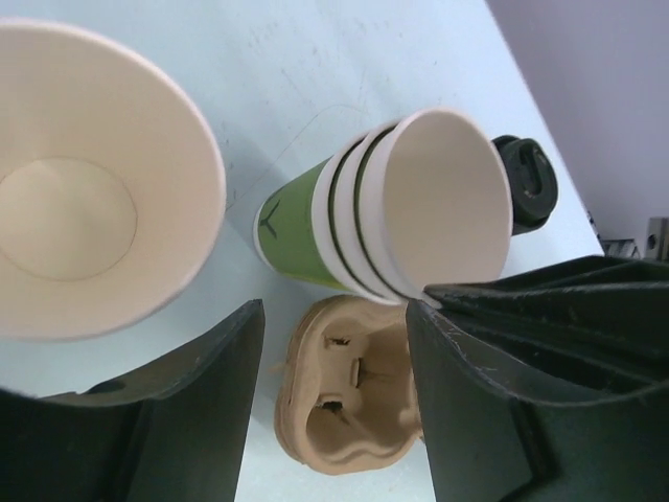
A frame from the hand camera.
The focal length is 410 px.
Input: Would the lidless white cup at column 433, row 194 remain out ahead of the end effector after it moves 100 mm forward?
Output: nope
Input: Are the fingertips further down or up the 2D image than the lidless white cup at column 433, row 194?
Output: down
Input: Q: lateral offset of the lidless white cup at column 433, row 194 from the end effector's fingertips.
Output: 54 mm right
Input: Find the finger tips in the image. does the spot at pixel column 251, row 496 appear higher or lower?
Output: lower
